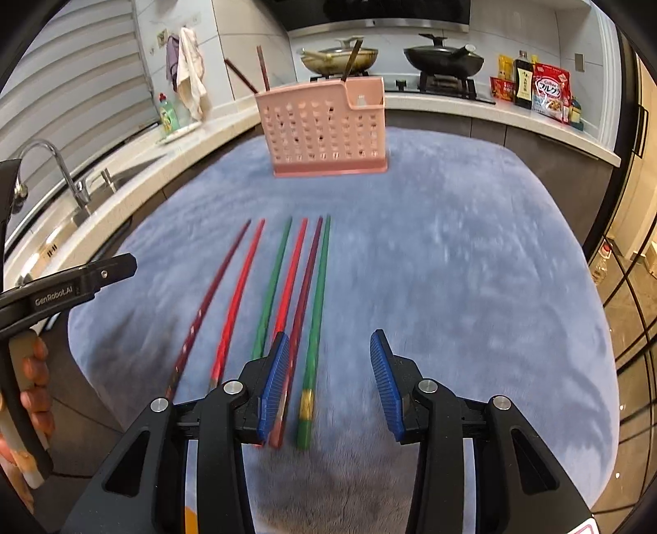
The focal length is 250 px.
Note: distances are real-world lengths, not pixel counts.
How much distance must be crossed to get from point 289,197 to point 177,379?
0.865 feet

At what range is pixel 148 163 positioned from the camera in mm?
534

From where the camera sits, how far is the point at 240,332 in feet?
0.658

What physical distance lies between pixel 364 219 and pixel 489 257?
0.143 meters

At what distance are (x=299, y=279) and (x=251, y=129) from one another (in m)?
0.693

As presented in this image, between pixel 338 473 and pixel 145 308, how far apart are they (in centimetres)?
25.4

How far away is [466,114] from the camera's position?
0.563 meters

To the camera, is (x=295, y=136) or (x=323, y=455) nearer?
(x=323, y=455)

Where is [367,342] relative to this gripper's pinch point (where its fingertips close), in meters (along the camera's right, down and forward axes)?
(0.027, 0.013, 0.054)

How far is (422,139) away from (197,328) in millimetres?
530

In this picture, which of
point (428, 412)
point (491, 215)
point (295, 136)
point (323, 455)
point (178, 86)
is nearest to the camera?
point (428, 412)

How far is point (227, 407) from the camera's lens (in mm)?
66

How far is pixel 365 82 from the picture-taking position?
29.9cm

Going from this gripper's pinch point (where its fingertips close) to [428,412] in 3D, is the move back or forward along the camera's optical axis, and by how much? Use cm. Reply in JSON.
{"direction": "back", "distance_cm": 6.1}

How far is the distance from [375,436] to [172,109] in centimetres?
127.2

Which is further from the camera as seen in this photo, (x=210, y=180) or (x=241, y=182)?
(x=210, y=180)

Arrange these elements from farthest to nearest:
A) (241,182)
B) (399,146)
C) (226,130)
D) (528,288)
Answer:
(226,130)
(399,146)
(241,182)
(528,288)

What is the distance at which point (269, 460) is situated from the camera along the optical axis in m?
0.130

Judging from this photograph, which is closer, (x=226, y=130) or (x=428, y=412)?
(x=428, y=412)

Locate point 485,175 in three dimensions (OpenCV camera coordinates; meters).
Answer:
(0.252, -0.163, 0.333)

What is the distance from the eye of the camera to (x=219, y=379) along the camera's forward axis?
0.553ft

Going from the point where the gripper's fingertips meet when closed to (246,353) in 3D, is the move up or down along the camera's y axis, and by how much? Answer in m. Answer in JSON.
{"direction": "down", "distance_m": 0.024}

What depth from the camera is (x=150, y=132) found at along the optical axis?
800 millimetres

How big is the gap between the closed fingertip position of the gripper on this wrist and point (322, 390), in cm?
5.3

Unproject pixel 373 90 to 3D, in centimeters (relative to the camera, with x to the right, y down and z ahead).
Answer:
(6.5, -27.7, 30.2)

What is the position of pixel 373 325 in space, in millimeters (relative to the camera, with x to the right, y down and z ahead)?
(33, 38, 192)

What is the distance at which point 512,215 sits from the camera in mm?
261
